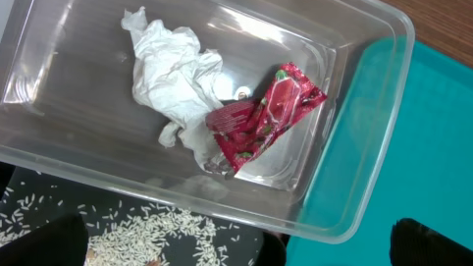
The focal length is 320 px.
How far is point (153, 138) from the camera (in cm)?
30.6
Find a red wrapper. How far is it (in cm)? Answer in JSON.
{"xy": [249, 123], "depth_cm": 28.8}
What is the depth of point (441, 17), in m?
0.372
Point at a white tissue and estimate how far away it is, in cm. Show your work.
Location: (175, 74)
Edge pixels: (134, 95), (214, 82)
Apparent size = sqrt((214 - 134)^2 + (95 - 82)^2) = 81 px
Real size ≈ 7.1 cm
Depth = focal length * real size / apparent size = 320 * 7.1 / 81 = 28.0 cm
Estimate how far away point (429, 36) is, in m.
0.369
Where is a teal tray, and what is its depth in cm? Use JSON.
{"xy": [471, 145], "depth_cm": 38.5}
